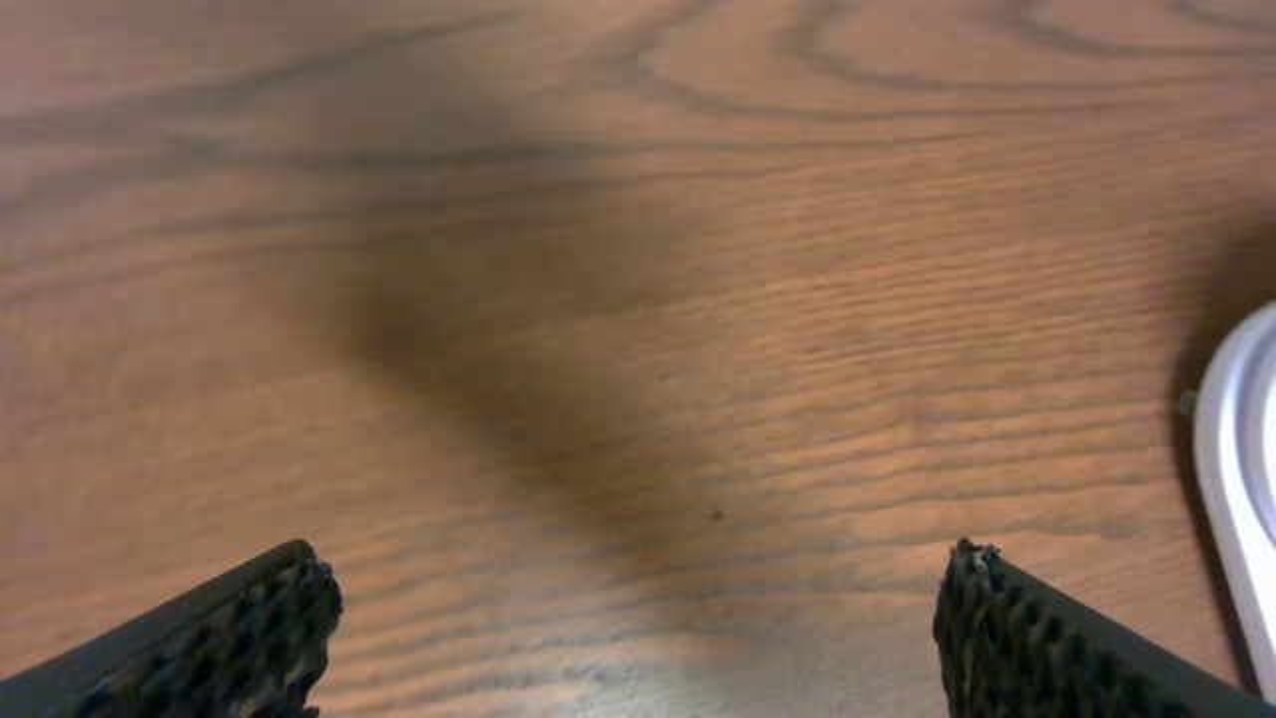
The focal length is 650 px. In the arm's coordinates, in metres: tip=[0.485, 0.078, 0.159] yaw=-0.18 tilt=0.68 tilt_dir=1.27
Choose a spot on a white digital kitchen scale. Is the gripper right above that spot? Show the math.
White digital kitchen scale: at (1233, 437)
Going straight down, the gripper lands at: (600, 536)
Error right in the picture ≈ 0.258 m
Error up in the picture ≈ 0.040 m
Picture right, in the arm's axes = (cos(yaw), sin(yaw)) = (cos(-0.18), sin(-0.18)) = (0.984, -0.179)
Picture up, in the arm's axes = (-sin(yaw), cos(yaw)) = (0.179, 0.984)
Move = error right · picture right + error up · picture up = 0.258 · (0.984, -0.179) + 0.040 · (0.179, 0.984) = (0.261, -0.007) m
Goal = tip + move = (0.485, 0.078) + (0.261, -0.007) = (0.746, 0.071) m
Distance to move = √(0.261² + (-0.007)²) = 0.261 m
Lined up (within 0.02 m)? 0.261 ≥ 0.02, so no
